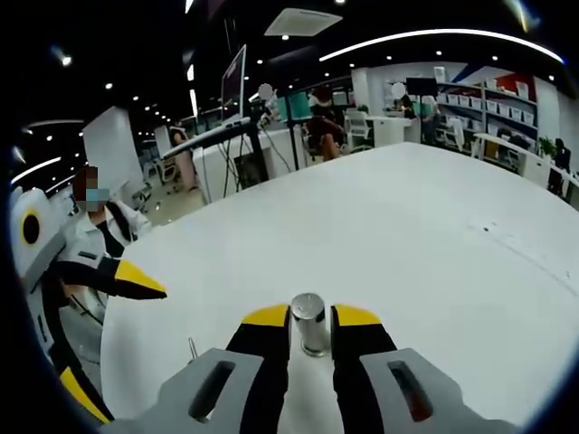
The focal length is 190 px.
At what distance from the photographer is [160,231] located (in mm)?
356

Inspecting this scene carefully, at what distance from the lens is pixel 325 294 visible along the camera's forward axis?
17.9 cm

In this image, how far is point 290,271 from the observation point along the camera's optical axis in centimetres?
21.4

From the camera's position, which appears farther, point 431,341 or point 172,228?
point 172,228

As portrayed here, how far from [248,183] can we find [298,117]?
0.89 metres

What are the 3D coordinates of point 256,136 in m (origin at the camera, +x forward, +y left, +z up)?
(0.671, 0.171, 0.320)

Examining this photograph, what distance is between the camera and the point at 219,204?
1.374ft

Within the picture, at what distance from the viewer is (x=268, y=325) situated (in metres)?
0.08

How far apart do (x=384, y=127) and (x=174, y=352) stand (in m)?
3.55

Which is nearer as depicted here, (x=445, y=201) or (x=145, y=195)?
(x=445, y=201)

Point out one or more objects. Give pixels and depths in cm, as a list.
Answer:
- bare pin [308,327]: 10.1 cm

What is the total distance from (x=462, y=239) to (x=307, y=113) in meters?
1.67

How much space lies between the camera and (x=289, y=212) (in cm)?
33.6

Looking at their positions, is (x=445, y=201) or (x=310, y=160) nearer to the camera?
(x=445, y=201)

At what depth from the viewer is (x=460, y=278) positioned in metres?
0.15

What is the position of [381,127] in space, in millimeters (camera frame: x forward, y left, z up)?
(2849, -1388, 1629)

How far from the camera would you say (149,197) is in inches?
121.99

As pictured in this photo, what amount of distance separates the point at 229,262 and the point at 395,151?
677 mm
